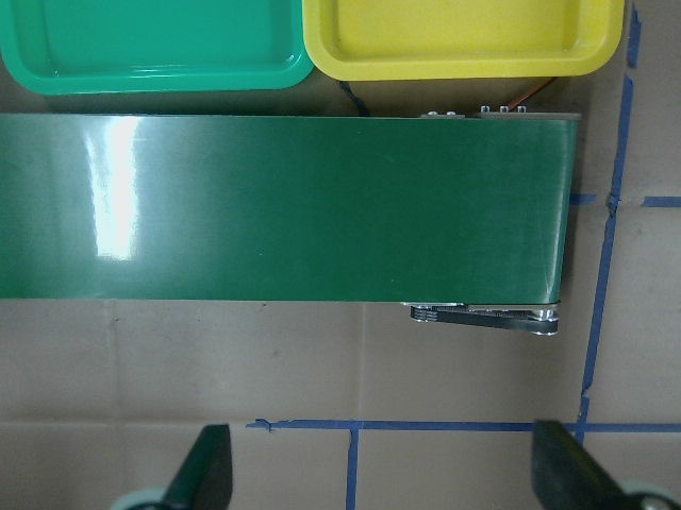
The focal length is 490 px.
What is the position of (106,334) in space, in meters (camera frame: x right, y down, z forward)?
(-0.238, 0.082, 0.487)

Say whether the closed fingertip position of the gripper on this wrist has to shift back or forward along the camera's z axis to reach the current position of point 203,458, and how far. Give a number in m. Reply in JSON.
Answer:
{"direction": "back", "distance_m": 0.037}

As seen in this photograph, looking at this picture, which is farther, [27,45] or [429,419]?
[429,419]

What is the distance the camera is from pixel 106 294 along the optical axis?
0.403m

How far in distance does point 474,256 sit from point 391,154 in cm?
10.7

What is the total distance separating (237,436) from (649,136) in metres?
0.497

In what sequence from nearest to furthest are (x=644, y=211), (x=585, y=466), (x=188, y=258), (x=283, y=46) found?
(x=585, y=466), (x=188, y=258), (x=283, y=46), (x=644, y=211)

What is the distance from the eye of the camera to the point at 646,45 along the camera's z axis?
433 millimetres

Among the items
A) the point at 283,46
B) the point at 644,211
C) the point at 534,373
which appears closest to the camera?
the point at 283,46

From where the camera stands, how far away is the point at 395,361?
19.56 inches

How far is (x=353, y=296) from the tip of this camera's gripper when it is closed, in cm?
24.7

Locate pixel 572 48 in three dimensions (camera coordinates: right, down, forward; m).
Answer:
(0.196, -0.177, 0.426)

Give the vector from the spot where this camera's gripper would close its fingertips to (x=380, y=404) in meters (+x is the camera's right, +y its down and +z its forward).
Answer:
(0.024, 0.097, 0.347)

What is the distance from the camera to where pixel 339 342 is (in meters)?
0.492

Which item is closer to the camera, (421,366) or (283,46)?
(283,46)

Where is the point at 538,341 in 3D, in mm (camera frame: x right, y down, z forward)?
(193, 90, 494)

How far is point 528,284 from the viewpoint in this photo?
0.404 meters

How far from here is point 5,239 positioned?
392 mm

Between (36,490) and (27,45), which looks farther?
(36,490)

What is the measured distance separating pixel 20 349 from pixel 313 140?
0.369 m

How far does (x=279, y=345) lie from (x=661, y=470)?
434 millimetres

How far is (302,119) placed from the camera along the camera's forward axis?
37.5cm

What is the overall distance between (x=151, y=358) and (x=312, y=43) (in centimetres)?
33.7

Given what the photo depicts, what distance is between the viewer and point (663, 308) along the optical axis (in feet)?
1.598

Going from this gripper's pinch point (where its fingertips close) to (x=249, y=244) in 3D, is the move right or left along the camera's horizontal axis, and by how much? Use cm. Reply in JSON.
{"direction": "left", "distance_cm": 8.9}

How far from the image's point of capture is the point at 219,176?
0.383 meters
